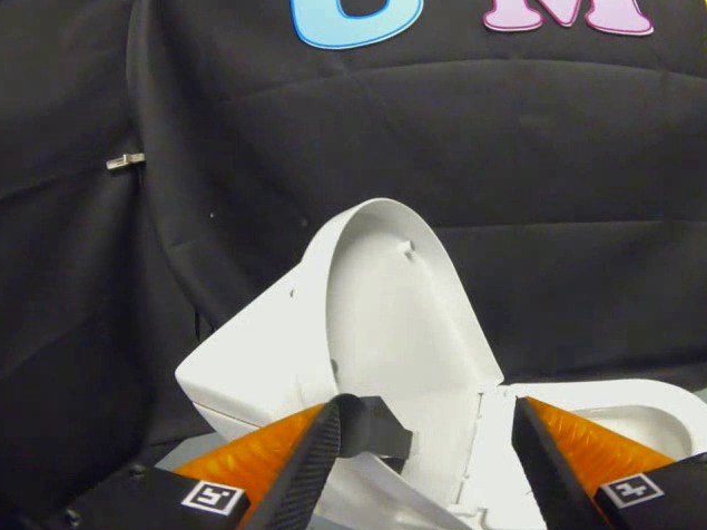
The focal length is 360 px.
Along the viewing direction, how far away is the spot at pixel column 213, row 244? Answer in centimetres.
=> 95 centimetres
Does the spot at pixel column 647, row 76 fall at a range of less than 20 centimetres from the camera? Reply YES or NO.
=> NO
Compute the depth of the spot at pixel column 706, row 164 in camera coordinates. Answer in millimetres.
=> 475 millimetres
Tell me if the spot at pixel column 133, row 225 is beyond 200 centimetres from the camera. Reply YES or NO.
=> NO
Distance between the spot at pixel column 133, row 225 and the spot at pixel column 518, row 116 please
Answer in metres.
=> 0.99 metres
